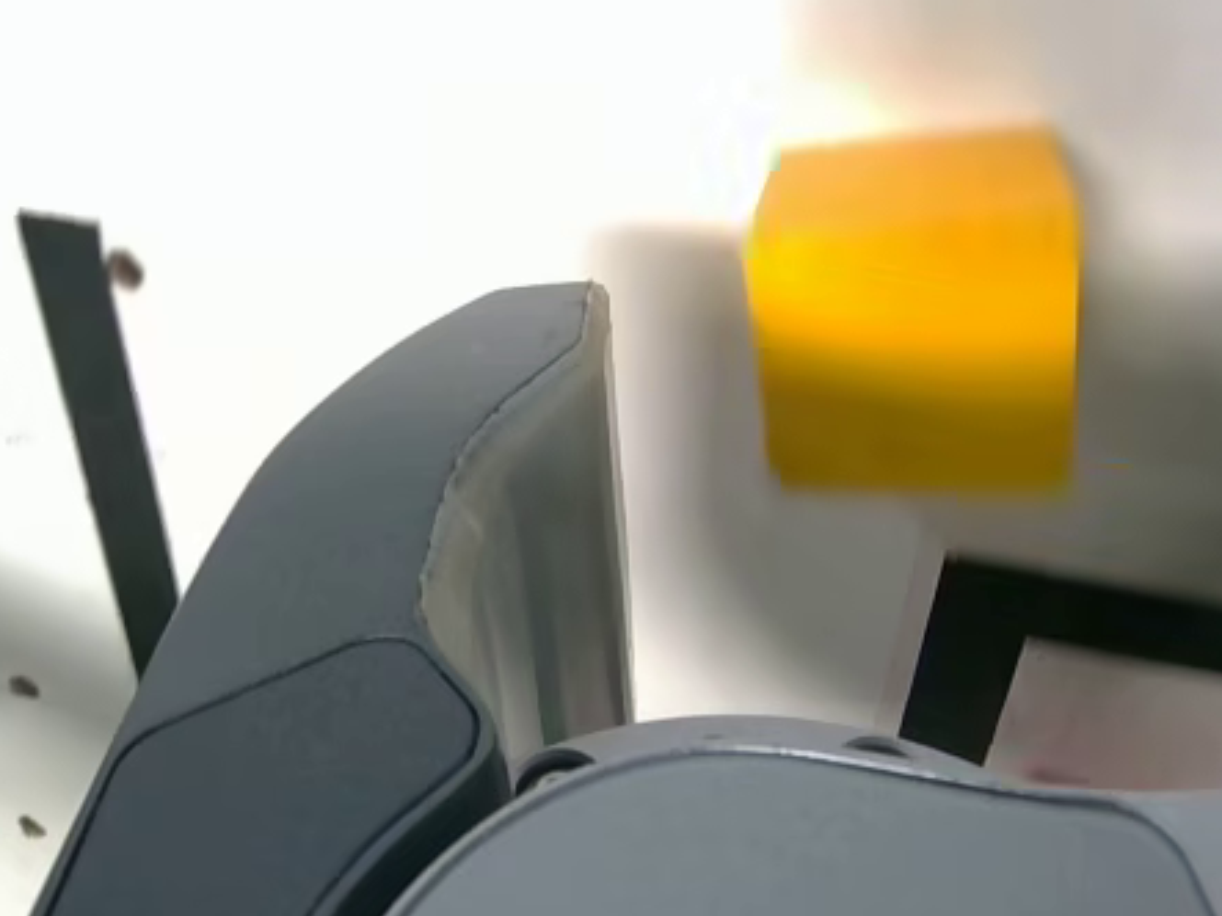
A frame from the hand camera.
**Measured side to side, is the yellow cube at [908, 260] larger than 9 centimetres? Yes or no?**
No.

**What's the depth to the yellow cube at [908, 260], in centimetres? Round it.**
13 centimetres.

